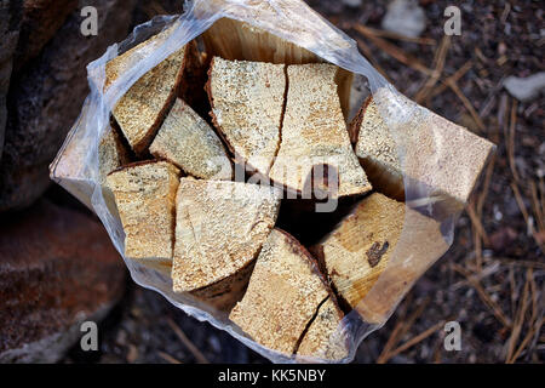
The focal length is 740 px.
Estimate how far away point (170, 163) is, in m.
0.615
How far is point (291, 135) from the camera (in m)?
0.599
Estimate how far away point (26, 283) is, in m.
0.765
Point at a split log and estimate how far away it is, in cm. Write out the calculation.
Pixel: (417, 150)
Edges: (354, 119), (476, 178)
Apparent size = √((476 - 354)² + (178 - 119)²) = 136 px
Physical size ≈ 11.1 cm
Distance = focal length × physical size / apparent size = 740 × 11.1 / 136 = 60.4 cm
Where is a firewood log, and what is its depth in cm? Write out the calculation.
Pixel: (282, 297)
Edges: (281, 352), (285, 232)
Apparent size = √((285 - 281)² + (352 - 232)²) = 120 px
Physical size ≈ 9.5 cm
Distance = focal length × physical size / apparent size = 740 × 9.5 / 120 = 58.6 cm
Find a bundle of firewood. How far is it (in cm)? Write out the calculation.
Pixel: (276, 161)
Edges: (105, 85), (432, 260)
Apparent size = √((432 - 105)² + (260 - 85)²) = 371 px
Physical size ≈ 30.1 cm
Distance = focal length × physical size / apparent size = 740 × 30.1 / 371 = 60.0 cm
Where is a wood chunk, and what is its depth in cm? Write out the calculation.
Pixel: (265, 50)
Edges: (207, 29), (351, 84)
Apparent size = √((351 - 207)² + (84 - 29)²) = 154 px
Physical size ≈ 13.5 cm
Distance = focal length × physical size / apparent size = 740 × 13.5 / 154 = 64.9 cm
